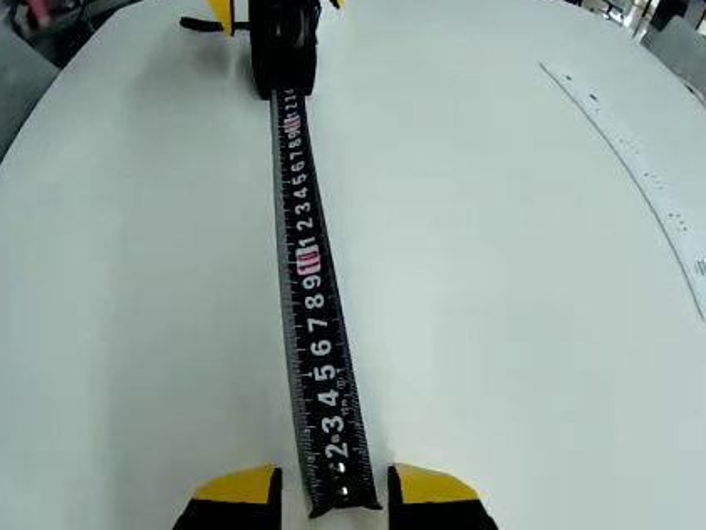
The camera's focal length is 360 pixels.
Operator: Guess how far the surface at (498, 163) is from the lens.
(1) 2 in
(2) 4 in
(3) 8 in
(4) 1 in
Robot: (3) 8 in
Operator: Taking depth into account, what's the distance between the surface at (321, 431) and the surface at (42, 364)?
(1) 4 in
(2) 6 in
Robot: (2) 6 in
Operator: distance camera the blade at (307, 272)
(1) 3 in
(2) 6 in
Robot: (2) 6 in
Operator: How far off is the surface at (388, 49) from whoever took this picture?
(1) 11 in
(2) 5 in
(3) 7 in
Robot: (1) 11 in
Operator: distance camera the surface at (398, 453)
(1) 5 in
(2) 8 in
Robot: (1) 5 in
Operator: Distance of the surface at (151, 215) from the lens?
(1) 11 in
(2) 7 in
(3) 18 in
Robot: (2) 7 in
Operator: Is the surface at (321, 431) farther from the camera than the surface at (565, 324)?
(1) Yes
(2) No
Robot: (2) No
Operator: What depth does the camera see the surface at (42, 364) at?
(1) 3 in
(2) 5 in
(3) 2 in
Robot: (2) 5 in
